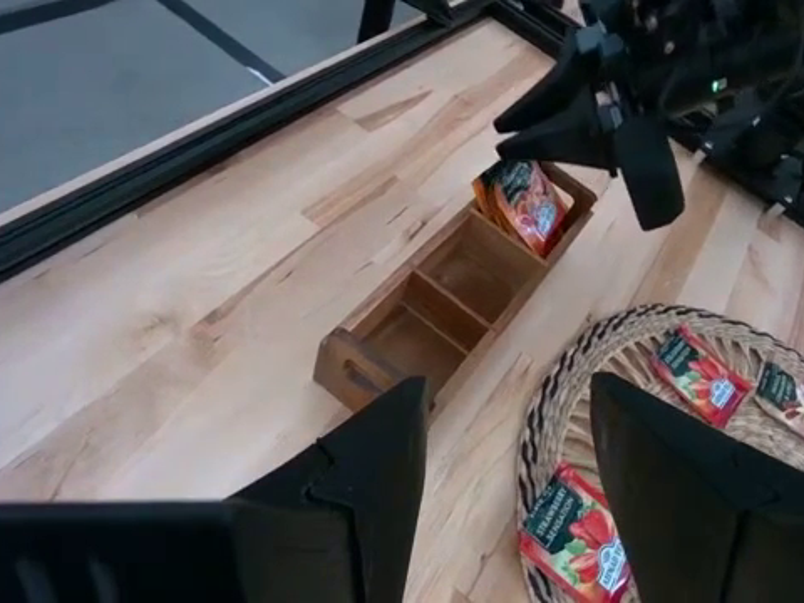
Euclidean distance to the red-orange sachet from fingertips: 315 millimetres
